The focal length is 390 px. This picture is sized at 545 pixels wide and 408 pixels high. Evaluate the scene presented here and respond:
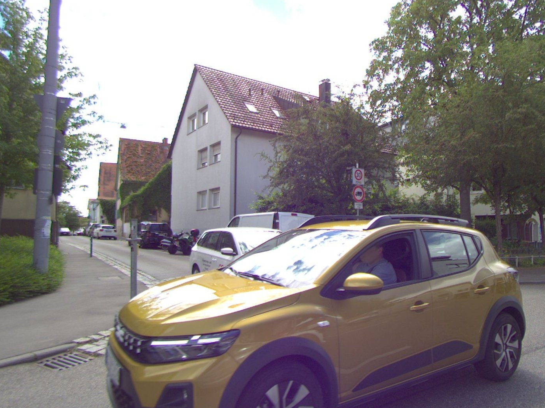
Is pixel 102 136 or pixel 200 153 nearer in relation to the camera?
pixel 102 136

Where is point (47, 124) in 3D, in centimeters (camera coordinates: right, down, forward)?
(-507, -173, 904)

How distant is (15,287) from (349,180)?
32.3 ft

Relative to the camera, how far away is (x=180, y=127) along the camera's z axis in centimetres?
2972

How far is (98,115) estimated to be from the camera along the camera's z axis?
14.3m

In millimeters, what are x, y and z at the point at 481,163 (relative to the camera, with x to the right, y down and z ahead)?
(7517, -1381, 13551)

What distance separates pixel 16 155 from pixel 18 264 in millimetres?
4213

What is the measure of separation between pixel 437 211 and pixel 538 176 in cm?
941

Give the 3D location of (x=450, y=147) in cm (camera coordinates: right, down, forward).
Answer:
(649, -200, 1385)

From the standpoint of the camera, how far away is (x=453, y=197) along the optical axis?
2604cm

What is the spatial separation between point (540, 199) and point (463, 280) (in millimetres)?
15688

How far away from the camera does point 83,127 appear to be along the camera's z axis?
14474 millimetres

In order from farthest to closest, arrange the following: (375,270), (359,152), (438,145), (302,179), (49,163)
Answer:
(302,179) → (359,152) → (438,145) → (49,163) → (375,270)

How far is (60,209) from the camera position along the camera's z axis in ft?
90.8

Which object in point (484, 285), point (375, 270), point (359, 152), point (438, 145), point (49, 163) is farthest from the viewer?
point (359, 152)

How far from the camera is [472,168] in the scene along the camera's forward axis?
45.3 feet

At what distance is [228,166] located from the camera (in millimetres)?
22460

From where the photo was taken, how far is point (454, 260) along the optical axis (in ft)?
11.8

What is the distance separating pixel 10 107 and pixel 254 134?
43.7ft

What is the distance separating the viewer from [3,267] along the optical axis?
807 centimetres

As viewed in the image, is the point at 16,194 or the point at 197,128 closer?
the point at 16,194

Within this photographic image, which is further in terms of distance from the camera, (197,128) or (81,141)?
(197,128)

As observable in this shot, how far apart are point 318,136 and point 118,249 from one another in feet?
42.4
